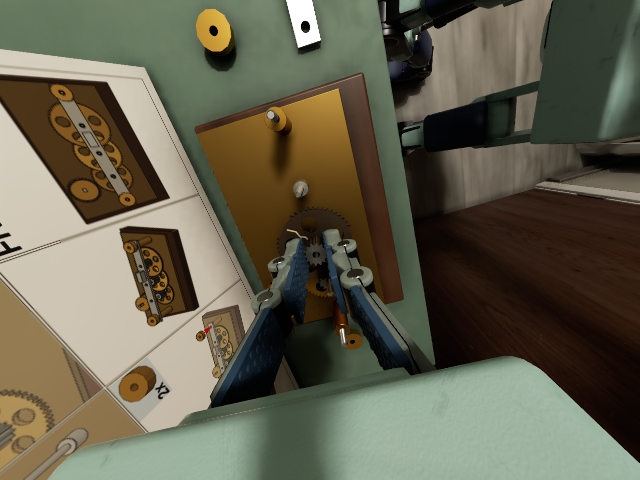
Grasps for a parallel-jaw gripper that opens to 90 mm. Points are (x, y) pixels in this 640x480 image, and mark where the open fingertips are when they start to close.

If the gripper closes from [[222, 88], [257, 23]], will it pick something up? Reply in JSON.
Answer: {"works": false, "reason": "slips"}

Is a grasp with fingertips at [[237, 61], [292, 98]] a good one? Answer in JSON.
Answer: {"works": false, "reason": "misses"}

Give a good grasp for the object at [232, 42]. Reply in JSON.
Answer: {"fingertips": [[200, 61], [239, 13]]}

